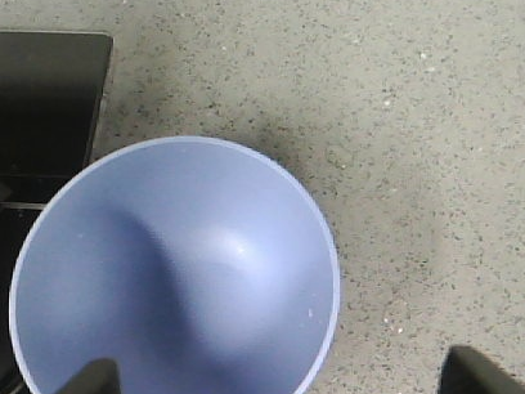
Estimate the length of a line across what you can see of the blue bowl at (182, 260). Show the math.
Real size ≈ 14.6 cm
Edge pixels: (43, 210), (312, 380)
Apparent size = √((312 - 43)² + (380 - 210)²) = 318 px
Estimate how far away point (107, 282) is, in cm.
32.6
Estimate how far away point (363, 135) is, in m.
0.379
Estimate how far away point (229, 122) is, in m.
0.388
